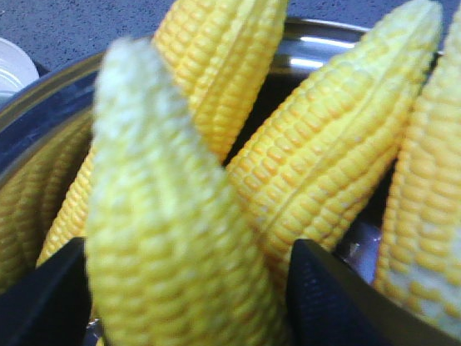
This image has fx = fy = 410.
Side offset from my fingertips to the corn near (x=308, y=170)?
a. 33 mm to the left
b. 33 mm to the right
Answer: b
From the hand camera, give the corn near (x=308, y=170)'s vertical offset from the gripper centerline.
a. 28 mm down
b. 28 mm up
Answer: b
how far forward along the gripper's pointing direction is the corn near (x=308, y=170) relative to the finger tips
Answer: 8 mm
